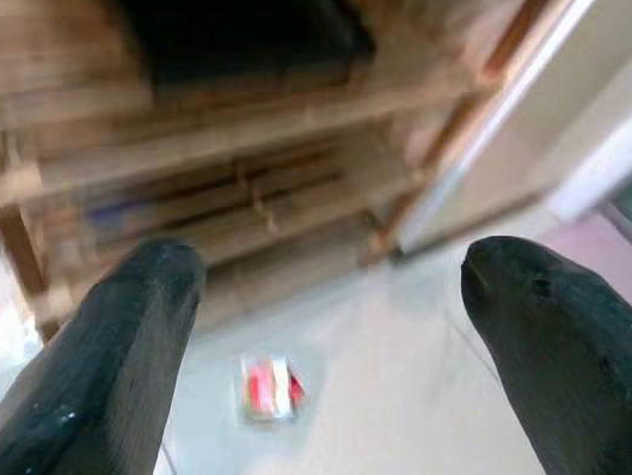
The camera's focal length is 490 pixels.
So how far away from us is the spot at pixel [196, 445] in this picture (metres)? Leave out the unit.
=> 0.728
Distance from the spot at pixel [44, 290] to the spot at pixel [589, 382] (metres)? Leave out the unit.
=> 0.641
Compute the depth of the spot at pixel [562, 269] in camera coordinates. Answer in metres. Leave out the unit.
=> 0.078
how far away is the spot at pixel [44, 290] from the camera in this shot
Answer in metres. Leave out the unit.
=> 0.583
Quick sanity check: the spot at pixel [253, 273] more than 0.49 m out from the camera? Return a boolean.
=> True
